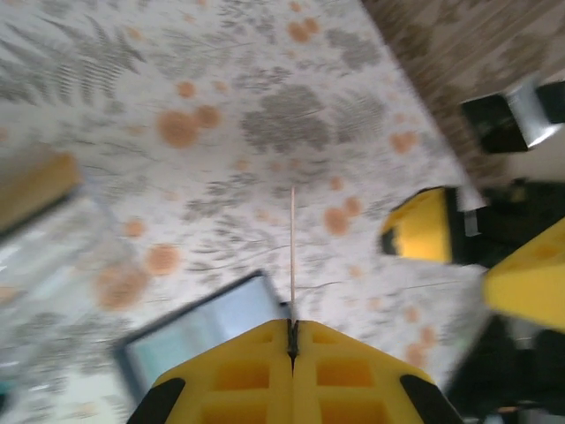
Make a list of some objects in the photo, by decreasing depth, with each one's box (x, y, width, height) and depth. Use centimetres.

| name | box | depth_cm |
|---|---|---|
| smartphone | [113, 270, 177, 133] | 27.7 |
| clear plastic container | [0, 191, 148, 217] | 27.7 |

